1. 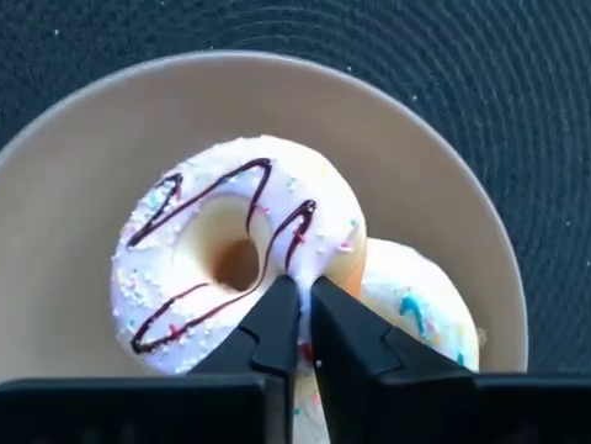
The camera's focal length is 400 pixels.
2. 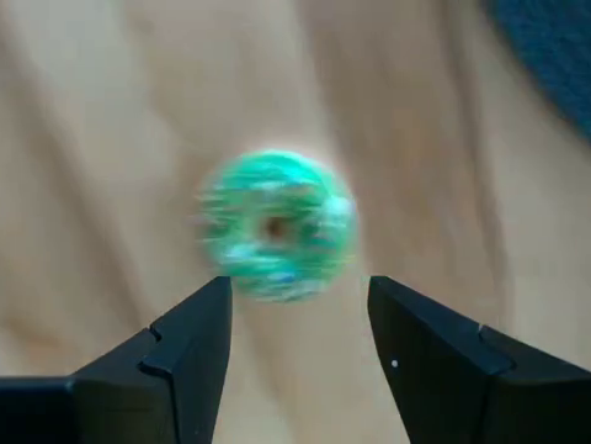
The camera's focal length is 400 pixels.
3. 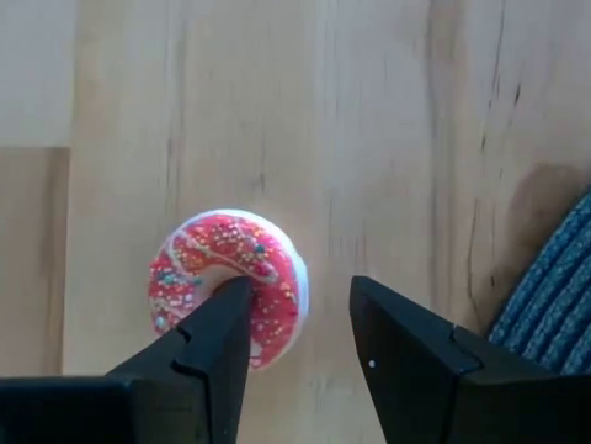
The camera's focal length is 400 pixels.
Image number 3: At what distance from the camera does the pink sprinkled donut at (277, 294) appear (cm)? 10.9 cm.
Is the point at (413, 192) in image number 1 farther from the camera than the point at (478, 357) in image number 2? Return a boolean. True
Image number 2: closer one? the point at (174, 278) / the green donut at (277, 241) The green donut at (277, 241).
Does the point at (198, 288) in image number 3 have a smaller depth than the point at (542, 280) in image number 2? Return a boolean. True
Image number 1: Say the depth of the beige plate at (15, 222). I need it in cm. 13.7 cm.
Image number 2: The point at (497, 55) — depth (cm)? 11.7 cm.
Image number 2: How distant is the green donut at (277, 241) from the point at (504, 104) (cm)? 7.9 cm.
